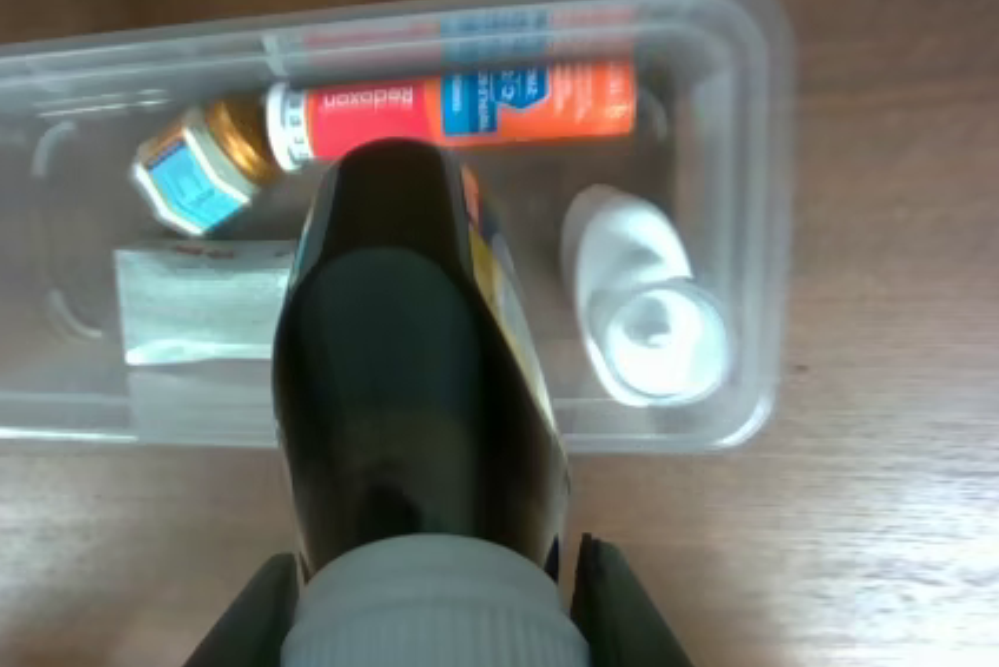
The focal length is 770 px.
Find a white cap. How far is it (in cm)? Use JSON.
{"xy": [437, 644], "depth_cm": 6.6}
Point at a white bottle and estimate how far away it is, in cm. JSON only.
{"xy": [646, 314], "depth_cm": 20.0}
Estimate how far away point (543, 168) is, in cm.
31.5
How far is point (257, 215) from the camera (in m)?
0.341
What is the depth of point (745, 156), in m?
0.220
